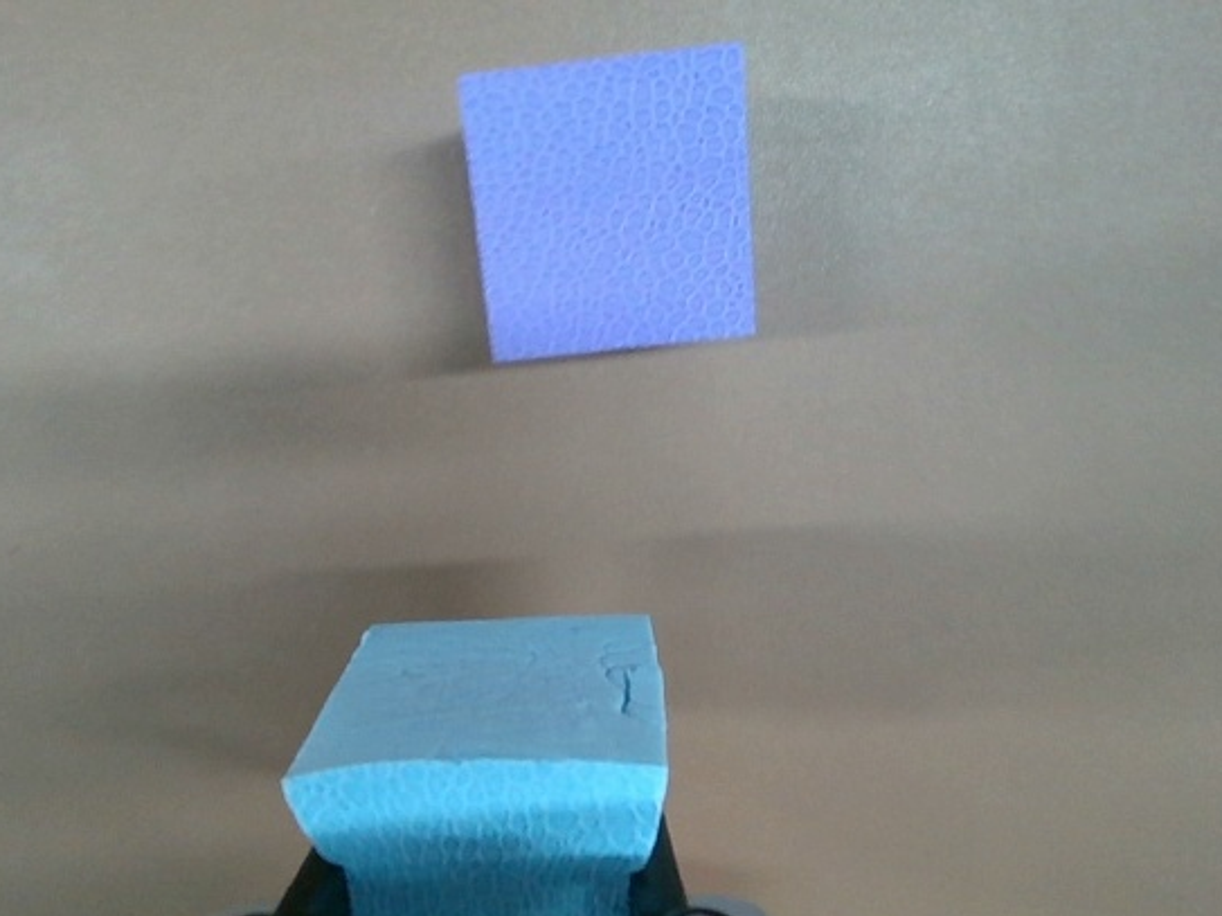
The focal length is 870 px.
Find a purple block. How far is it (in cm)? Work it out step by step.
Pixel: (611, 203)
Edges: (599, 60), (632, 348)
Size in the image = √((632 − 599)² + (348 − 60)²) = 290 px
Real size ≈ 5.6 cm
Distance = focal length × real size ÷ size in the image = 870 × 5.6 ÷ 290 = 16.8 cm
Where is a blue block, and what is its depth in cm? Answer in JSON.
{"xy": [487, 845], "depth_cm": 13.6}
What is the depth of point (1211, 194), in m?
0.228
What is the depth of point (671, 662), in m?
0.273
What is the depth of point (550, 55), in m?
0.222
